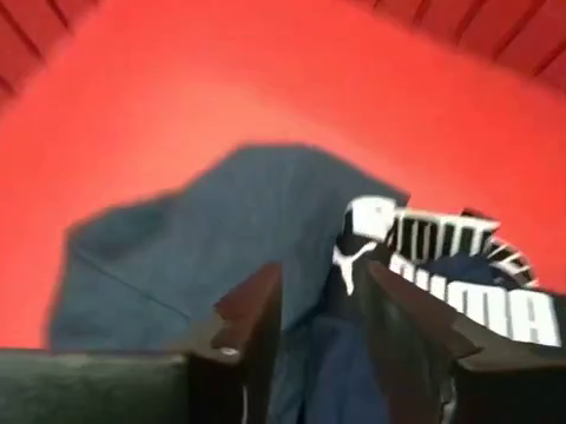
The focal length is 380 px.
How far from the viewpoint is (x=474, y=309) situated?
5.16 inches

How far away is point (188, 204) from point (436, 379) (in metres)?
0.190

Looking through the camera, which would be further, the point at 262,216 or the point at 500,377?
the point at 262,216

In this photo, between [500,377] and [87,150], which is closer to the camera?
[500,377]

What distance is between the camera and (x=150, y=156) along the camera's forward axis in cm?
25.1

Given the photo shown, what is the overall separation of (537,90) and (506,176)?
0.080m

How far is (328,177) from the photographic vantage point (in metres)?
0.241

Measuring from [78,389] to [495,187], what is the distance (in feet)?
0.930

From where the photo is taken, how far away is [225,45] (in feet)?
0.940

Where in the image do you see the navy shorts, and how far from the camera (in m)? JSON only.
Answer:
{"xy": [252, 237], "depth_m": 0.220}

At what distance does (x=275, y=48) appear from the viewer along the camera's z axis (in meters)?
0.289

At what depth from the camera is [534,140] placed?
0.276 metres

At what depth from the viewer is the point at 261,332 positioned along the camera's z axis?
0.234ft

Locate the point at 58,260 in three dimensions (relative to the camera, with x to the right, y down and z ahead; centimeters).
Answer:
(-13.5, 2.9, 22.5)

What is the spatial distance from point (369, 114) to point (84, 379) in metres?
0.269

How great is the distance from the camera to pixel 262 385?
76 mm

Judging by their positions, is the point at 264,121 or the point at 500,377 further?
the point at 264,121

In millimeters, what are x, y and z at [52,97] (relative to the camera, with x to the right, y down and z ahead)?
(-159, -79, 260)
